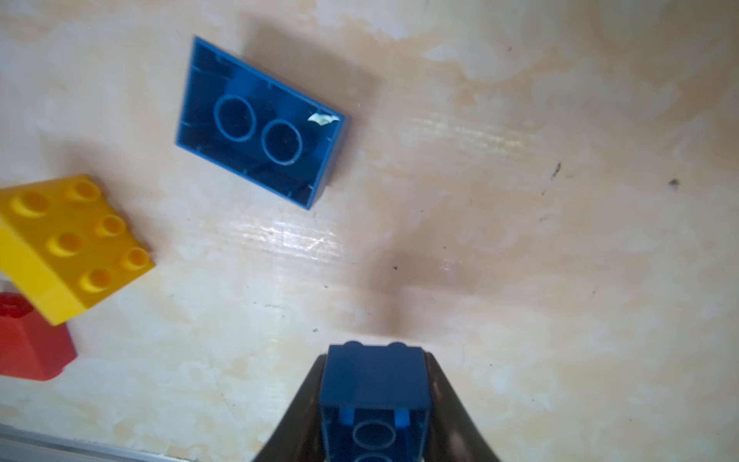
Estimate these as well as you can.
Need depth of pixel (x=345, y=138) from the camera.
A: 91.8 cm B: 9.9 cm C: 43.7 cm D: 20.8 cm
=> B
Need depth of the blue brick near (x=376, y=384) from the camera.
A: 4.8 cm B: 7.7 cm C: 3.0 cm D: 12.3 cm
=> B
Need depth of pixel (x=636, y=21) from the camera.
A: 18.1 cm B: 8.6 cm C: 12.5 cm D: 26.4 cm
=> B
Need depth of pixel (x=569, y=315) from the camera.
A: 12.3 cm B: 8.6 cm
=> A
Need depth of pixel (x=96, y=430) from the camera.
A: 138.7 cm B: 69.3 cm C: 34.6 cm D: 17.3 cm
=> D
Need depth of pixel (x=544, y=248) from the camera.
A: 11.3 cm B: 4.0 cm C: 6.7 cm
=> A
